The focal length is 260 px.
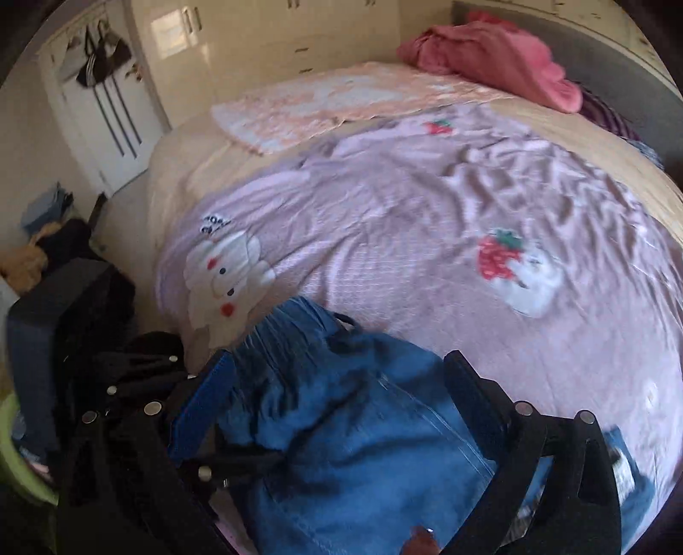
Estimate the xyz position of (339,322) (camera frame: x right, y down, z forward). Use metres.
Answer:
(0.000, 0.023, 0.147)

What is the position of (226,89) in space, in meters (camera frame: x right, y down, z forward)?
(-0.873, -1.477, 1.489)

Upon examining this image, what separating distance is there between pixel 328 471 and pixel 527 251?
24.2 centimetres

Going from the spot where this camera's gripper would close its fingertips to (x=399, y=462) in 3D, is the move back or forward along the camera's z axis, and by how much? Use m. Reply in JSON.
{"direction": "back", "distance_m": 0.024}

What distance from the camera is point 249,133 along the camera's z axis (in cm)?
48.0

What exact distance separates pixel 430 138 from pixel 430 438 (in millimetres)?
398

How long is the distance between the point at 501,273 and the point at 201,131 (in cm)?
80.0

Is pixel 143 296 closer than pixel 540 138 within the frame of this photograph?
No

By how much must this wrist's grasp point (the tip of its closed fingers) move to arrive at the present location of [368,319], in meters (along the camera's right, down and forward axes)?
(0.020, -0.008, 0.062)

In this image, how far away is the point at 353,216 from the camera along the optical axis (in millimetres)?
263

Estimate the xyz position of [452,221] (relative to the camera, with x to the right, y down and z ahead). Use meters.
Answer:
(0.112, -0.059, 0.239)

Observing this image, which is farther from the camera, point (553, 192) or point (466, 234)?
point (553, 192)

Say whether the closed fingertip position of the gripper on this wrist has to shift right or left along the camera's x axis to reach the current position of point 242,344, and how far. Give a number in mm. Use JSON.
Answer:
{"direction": "left", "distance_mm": 58}

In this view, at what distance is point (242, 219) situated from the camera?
28.3 cm

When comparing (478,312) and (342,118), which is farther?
(342,118)

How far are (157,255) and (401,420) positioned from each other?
14.43 inches

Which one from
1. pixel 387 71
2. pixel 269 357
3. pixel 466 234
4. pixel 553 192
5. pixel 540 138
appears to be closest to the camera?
pixel 269 357

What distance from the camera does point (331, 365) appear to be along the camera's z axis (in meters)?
0.125

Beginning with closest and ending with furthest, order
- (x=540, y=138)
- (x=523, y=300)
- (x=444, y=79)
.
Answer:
(x=523, y=300) < (x=540, y=138) < (x=444, y=79)

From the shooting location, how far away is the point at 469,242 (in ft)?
0.732

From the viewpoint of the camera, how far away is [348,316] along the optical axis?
0.627 feet

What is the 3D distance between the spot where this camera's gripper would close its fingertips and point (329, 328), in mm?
16

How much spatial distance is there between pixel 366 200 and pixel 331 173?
7.1cm

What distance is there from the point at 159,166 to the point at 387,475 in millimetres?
720

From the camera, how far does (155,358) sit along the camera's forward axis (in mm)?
160

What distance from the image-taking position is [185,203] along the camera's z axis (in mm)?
334

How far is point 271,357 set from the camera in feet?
0.432
